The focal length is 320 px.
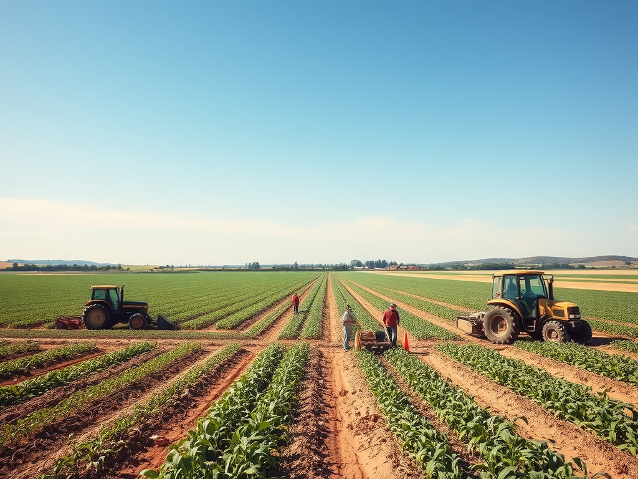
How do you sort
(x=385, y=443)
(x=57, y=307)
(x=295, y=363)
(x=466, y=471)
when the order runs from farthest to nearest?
(x=57, y=307)
(x=295, y=363)
(x=385, y=443)
(x=466, y=471)

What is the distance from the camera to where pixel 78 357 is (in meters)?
13.3

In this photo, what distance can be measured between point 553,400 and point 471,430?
10.6ft

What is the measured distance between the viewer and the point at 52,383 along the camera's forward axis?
946 centimetres

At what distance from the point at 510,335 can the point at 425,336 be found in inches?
161

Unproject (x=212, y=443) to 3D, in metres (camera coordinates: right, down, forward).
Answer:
(-1.81, 3.46, 5.50)

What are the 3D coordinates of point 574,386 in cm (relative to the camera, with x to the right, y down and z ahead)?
(659, 379, 835)

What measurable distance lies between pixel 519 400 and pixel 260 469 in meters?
6.89

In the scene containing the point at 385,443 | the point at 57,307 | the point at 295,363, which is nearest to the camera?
the point at 385,443

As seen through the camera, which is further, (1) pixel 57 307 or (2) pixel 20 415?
(1) pixel 57 307

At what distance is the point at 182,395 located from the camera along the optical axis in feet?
29.2

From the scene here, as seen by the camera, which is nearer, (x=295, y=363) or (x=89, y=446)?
(x=89, y=446)

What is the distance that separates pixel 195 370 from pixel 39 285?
59045mm

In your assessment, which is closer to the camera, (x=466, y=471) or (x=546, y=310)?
(x=466, y=471)

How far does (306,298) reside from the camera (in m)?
36.7

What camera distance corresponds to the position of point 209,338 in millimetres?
17094

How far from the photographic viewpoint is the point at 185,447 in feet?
17.3

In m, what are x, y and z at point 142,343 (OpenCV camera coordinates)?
(-8.01, 4.75, 14.72)

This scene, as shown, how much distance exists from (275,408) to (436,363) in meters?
7.82

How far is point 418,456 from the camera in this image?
5219 millimetres

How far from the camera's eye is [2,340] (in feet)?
52.6

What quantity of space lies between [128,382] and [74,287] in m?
51.7

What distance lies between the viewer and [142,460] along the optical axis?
612 cm
